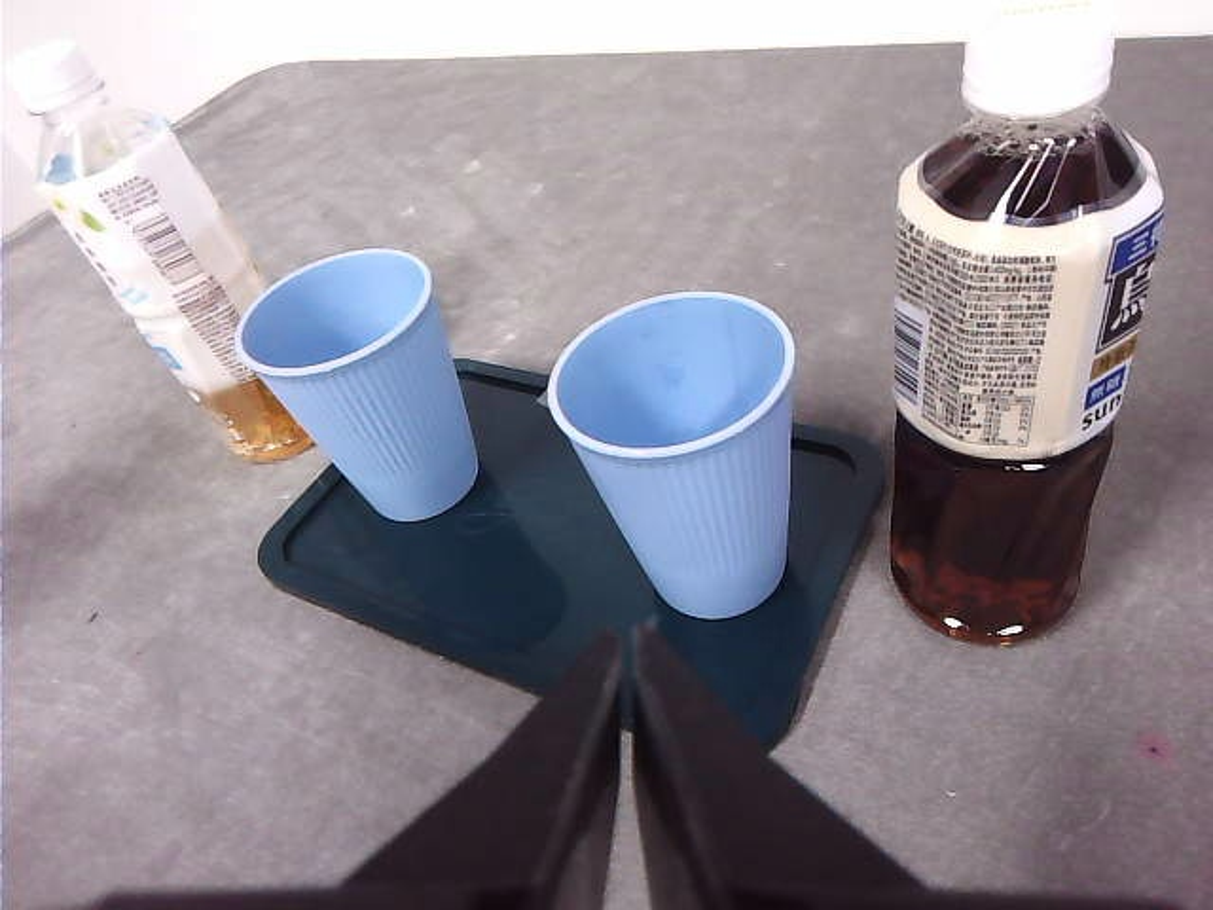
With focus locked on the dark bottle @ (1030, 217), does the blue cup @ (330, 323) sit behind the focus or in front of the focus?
behind the focus
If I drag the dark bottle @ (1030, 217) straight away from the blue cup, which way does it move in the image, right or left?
right
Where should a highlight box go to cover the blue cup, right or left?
left
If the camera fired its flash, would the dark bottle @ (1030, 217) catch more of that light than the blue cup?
yes
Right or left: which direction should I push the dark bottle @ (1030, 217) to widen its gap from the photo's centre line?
right
